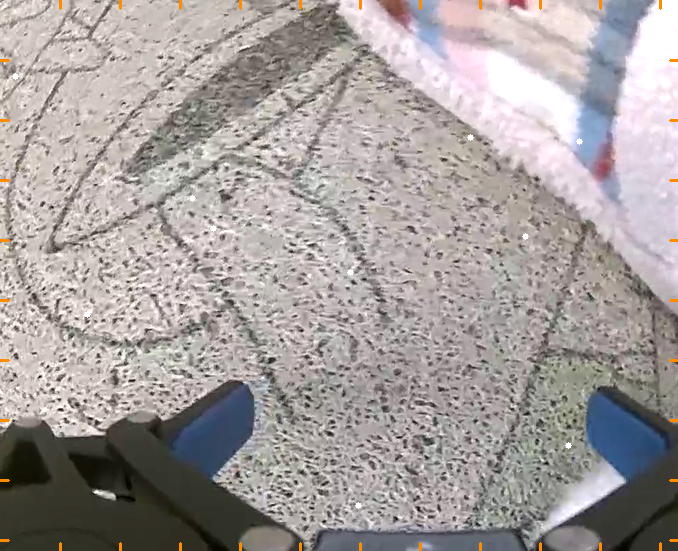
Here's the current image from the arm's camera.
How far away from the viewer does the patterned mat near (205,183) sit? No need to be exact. About 19 centimetres.
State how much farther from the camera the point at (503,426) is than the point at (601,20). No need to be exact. About 5 centimetres.
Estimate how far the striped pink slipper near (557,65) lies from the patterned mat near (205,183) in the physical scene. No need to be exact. About 13 centimetres.
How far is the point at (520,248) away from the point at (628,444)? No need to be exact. About 11 centimetres.
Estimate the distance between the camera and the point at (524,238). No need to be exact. About 20 centimetres.
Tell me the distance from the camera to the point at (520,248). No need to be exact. About 20 centimetres.
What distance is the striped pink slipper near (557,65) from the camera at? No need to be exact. About 15 centimetres.
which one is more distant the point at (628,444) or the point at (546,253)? The point at (546,253).
